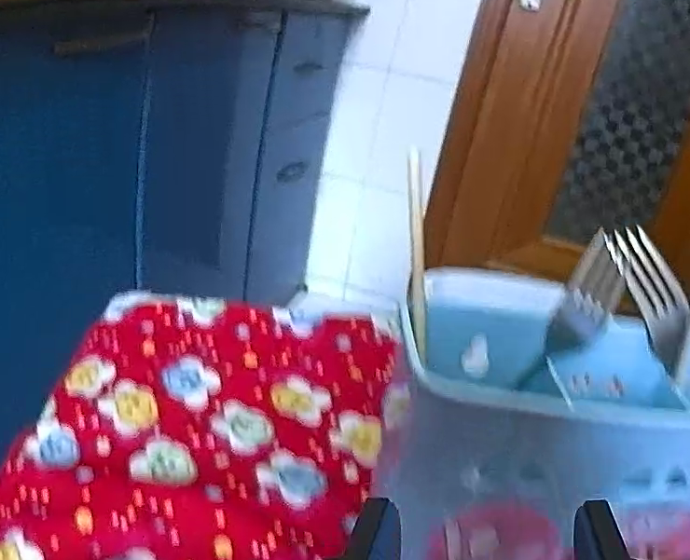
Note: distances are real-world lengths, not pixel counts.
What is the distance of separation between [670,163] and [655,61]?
26.0 centimetres

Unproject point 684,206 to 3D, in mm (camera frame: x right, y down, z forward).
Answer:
(817, -207, 1236)

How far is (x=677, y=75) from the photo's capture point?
1135 mm

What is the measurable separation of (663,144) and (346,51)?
2.630ft

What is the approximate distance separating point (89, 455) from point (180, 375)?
86 millimetres

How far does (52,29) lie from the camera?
47.7cm

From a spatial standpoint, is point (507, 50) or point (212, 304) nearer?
point (212, 304)

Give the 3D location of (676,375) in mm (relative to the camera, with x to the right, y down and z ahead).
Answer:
(147, 40, 224)

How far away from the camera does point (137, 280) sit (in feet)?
2.605

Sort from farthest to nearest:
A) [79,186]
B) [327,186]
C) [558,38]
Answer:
1. [327,186]
2. [558,38]
3. [79,186]

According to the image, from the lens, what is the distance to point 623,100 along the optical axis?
47.32 inches

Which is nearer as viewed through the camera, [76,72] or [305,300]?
[76,72]

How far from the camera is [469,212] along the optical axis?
56.06 inches

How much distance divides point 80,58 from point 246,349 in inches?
15.15

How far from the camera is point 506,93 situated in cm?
127.9

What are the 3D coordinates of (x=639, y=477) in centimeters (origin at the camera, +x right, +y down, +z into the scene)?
(10.3, 7.0, 17.6)

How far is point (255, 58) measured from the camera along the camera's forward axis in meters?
0.933

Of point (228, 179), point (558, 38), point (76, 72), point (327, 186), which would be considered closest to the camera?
point (76, 72)

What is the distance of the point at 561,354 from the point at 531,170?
3.946ft

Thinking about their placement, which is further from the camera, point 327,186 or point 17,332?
point 327,186

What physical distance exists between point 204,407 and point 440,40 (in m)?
1.175

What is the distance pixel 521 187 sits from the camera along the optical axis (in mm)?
1362

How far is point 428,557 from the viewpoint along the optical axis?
0.653 feet
